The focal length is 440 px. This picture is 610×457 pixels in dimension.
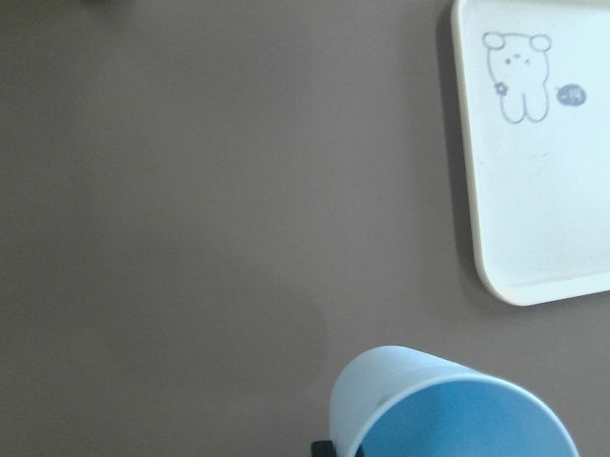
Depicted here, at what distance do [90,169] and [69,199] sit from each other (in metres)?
0.018

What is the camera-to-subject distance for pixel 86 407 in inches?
8.65

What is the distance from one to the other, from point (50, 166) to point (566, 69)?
346 mm

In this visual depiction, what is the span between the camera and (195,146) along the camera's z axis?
24.3 centimetres

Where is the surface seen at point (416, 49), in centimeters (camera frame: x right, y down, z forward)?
(7.2, -11.9, 28.8)

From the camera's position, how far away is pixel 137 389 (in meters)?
0.227

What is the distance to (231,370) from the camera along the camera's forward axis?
0.242 meters

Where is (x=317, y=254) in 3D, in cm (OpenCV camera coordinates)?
(0.7, 1.4, 26.1)

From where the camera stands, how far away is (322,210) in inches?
10.35

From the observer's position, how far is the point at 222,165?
0.810ft

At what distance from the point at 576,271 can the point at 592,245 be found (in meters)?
0.025

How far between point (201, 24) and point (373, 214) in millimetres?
147

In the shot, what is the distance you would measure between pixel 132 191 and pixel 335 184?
115 mm

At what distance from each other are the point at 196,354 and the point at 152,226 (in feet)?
0.237

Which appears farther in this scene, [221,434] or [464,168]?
[464,168]

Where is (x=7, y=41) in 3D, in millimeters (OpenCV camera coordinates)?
(-148, -94, 219)

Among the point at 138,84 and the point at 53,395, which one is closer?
the point at 53,395

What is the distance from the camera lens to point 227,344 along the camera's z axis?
9.53 inches

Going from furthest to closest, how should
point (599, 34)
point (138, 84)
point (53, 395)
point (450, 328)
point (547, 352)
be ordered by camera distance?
point (599, 34) > point (547, 352) > point (450, 328) > point (138, 84) > point (53, 395)

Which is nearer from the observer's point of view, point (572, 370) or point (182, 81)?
point (182, 81)

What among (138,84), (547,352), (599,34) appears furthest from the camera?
(599,34)

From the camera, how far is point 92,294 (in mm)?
224

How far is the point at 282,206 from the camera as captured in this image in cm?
25.6
